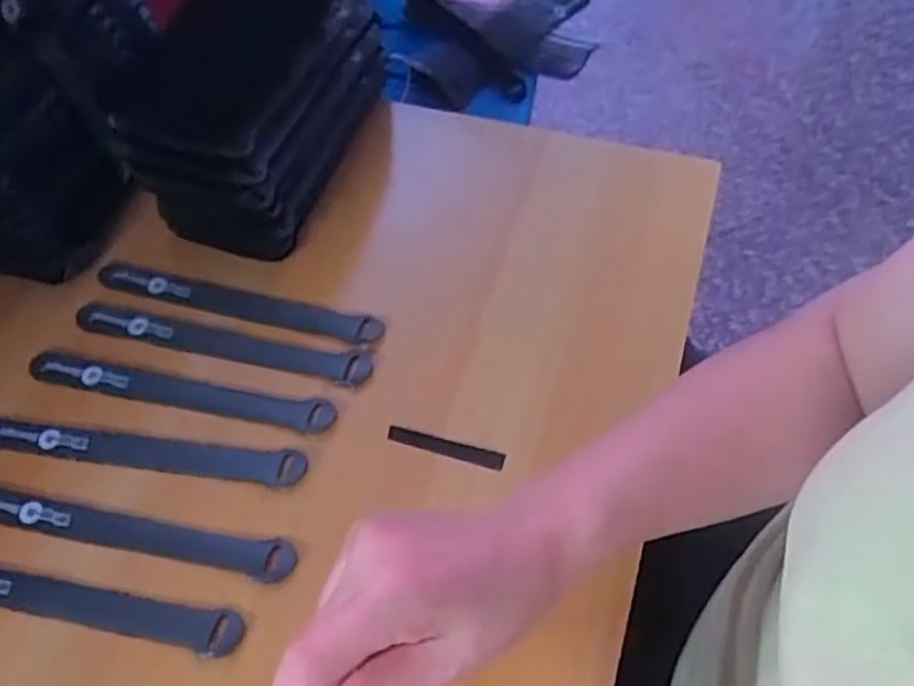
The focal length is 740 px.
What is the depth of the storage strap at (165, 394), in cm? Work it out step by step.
Edge pixels: (30, 363), (334, 419)
Real span: about 18.9 cm
Span in the image = sqrt((334 - 30)^2 + (419 - 363)^2) = 309 px
Depth = focal length * real span / span in the image = 740 * 18.9 / 309 = 45.3 cm
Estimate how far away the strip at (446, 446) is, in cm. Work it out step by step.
Edge pixels: (387, 432), (504, 463)
Real span: about 7.0 cm
Span in the image = sqrt((504 - 387)^2 + (463 - 432)^2) = 121 px
Depth = focal length * real span / span in the image = 740 * 7.0 / 121 = 42.8 cm
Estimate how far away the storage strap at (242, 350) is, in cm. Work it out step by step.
Edge pixels: (75, 318), (373, 371)
Real span: about 18.9 cm
Span in the image = sqrt((373 - 75)^2 + (371 - 318)^2) = 303 px
Depth = focal length * real span / span in the image = 740 * 18.9 / 303 = 46.2 cm
